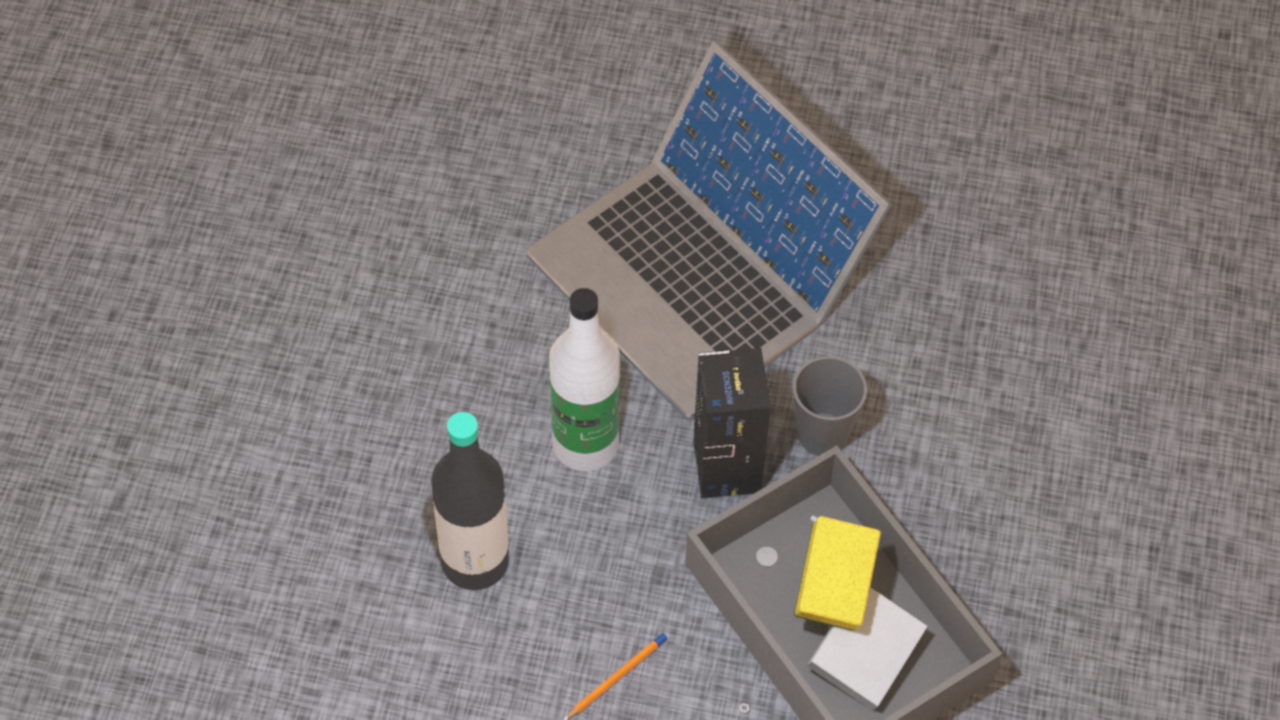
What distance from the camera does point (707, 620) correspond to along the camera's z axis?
279.3 centimetres

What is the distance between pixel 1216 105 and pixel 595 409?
93.5cm

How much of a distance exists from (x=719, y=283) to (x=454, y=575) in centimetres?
49.0

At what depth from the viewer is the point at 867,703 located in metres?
2.727

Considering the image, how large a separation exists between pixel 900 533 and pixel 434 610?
0.516m

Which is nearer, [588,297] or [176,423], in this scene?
[588,297]

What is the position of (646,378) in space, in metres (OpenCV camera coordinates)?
(0.008, 0.021, 2.946)

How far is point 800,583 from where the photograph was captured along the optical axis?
2.740 metres

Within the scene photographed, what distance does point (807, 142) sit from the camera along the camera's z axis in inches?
115.28

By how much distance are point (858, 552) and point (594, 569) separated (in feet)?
0.996

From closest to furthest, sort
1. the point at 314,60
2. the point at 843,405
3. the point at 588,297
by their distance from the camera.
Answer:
the point at 588,297
the point at 843,405
the point at 314,60

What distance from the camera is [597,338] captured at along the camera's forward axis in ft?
8.861

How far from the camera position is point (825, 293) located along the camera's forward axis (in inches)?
116.58

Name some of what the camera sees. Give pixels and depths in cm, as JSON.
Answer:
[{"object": "pencil", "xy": [617, 675], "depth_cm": 274.9}, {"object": "laptop", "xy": [718, 234], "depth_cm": 304.2}]

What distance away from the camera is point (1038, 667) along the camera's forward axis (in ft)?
9.085

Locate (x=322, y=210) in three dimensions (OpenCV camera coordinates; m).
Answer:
(-0.382, -0.180, 3.068)

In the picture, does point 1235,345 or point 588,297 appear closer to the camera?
point 588,297

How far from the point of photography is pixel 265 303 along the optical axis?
299.8 cm
